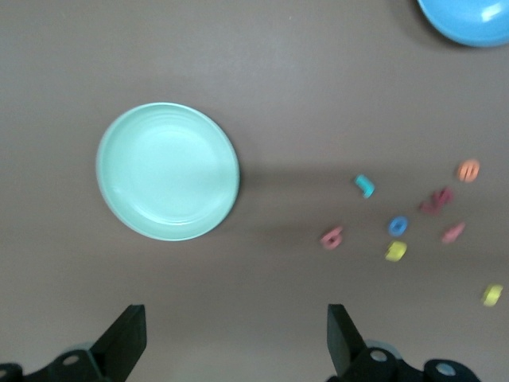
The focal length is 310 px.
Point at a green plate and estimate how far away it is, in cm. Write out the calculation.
Location: (169, 174)
Opposite edges: (96, 171), (238, 171)
Span in the image = 238 - 96 = 142 px
Real span ≈ 20.0 cm
Distance = focal length × real span / span in the image = 310 × 20.0 / 142 = 43.7 cm
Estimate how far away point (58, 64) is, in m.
0.421
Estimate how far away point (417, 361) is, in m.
0.530
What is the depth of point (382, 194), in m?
0.457
